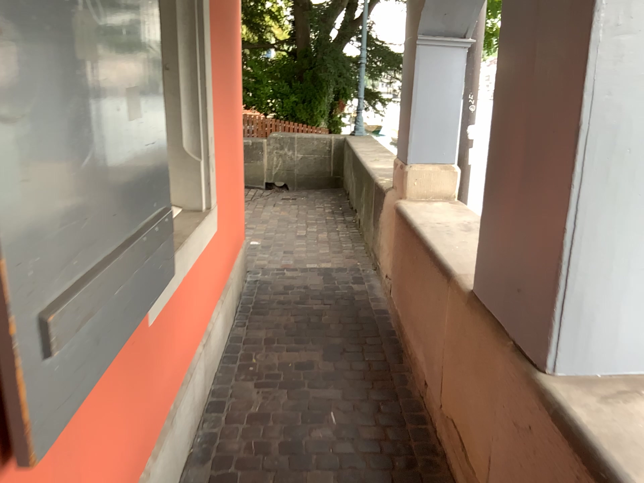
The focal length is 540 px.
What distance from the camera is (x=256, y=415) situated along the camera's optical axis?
2.31 metres

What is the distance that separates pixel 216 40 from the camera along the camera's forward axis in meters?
2.59

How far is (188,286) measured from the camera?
2.10 metres

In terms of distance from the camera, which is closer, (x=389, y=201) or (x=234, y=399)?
(x=234, y=399)

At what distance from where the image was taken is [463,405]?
6.03ft

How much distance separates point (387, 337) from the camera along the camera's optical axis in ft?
10.0

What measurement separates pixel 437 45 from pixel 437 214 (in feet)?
3.37

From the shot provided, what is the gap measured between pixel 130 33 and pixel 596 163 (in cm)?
109

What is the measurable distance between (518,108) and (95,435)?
134 centimetres

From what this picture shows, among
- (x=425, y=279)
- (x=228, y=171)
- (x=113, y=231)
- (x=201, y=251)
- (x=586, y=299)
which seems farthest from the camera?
(x=228, y=171)

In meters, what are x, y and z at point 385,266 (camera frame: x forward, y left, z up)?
(3.79, -0.48, -0.18)

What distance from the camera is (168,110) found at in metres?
2.38

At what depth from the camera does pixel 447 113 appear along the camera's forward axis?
330 centimetres

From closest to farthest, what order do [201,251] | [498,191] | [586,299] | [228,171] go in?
[586,299] < [498,191] < [201,251] < [228,171]

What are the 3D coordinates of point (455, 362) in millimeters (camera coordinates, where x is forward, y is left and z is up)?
(1944, -501, -436)

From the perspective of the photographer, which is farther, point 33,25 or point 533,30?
point 533,30

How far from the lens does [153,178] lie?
4.60 feet

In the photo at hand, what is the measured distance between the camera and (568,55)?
1207 millimetres

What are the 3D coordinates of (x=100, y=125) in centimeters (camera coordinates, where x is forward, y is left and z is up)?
(104, 42, 23)

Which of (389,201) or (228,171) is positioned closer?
(228,171)

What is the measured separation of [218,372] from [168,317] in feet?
2.93

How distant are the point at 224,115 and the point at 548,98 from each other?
1.84m

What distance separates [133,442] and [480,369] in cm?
103
